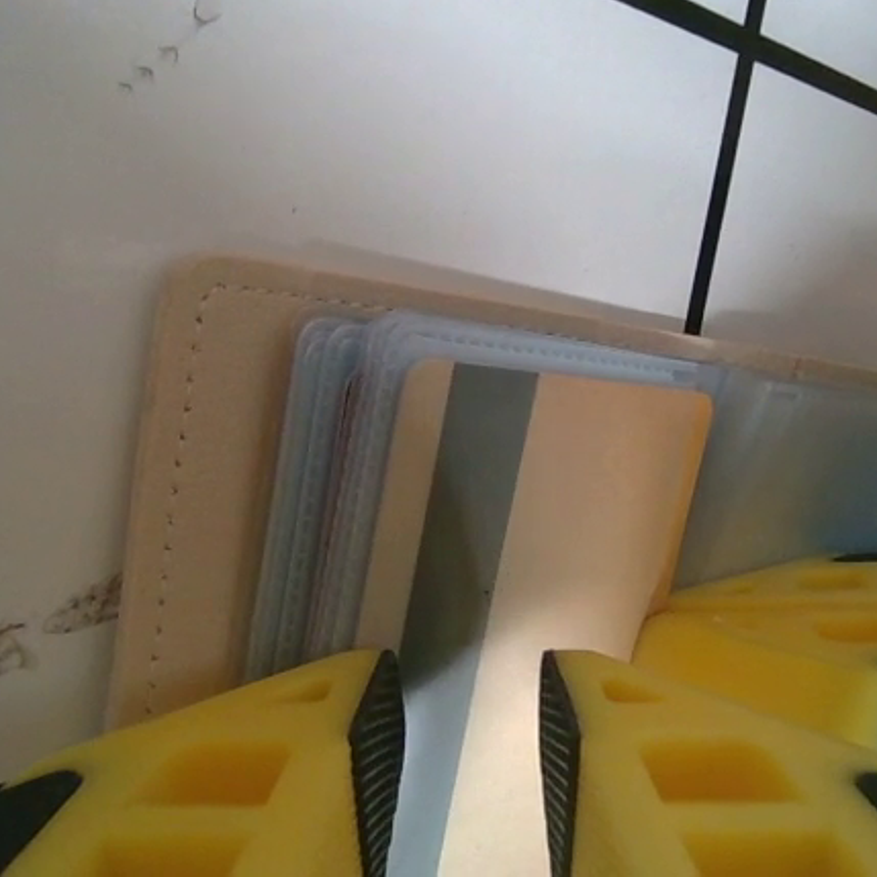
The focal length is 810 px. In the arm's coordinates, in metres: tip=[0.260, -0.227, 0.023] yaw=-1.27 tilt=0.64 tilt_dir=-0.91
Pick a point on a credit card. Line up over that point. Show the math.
Credit card: at (622, 510)
Spot straight below the gripper: (438, 662)
Error right in the image ≈ 0.029 m
Error up in the image ≈ 0.013 m
Image right, in the arm's axes = (cos(yaw), sin(yaw)) = (cos(-1.27), sin(-1.27)) = (0.296, -0.955)
Image up, in the arm's axes = (-sin(yaw), cos(yaw)) = (0.955, 0.296)
Move = error right × image right + error up × image up = 0.029 × (0.296, -0.955) + 0.013 × (0.955, 0.296) = (0.021, -0.024) m
Goal = tip + move = (0.260, -0.227) + (0.021, -0.024) = (0.281, -0.251) m
Length of the move = √(0.021² + (-0.024)²) = 0.032 m
Lined up already (within 0.02 m)? 0.032 ≥ 0.02, so no
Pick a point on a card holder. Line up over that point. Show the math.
Card holder: at (203, 489)
Spot straight below the gripper: (438, 662)
Error right in the image ≈ -0.025 m
Error up in the image ≈ 0.025 m
Image right, in the arm's axes = (cos(yaw), sin(yaw)) = (cos(-1.27), sin(-1.27)) = (0.296, -0.955)
Image up, in the arm's axes = (-sin(yaw), cos(yaw)) = (0.955, 0.296)
Move = error right × image right + error up × image up = -0.025 × (0.296, -0.955) + 0.025 × (0.955, 0.296) = (0.016, 0.031) m
Goal = tip + move = (0.260, -0.227) + (0.016, 0.031) = (0.276, -0.196) m
Length of the move = √(0.016² + 0.031²) = 0.035 m
Lined up already (within 0.02 m)? 0.035 ≥ 0.02, so no
